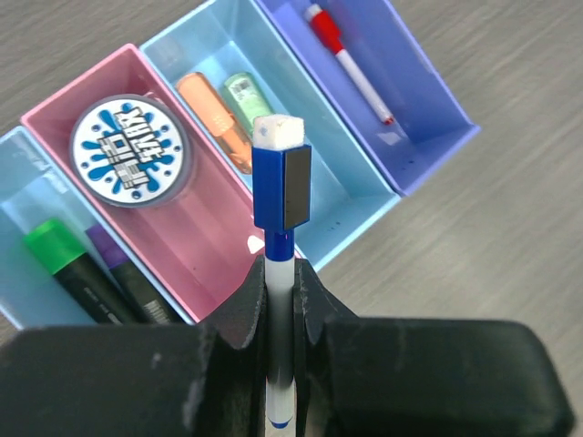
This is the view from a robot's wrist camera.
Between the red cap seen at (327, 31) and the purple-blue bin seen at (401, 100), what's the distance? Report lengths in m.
About 0.080 m
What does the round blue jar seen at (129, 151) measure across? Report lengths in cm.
About 6.1 cm
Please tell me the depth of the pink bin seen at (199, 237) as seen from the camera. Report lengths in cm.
About 27.9 cm
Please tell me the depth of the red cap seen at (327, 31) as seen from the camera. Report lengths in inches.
About 11.0 in
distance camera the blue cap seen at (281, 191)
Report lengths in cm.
About 9.3 cm
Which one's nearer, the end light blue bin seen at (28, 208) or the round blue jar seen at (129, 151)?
The round blue jar
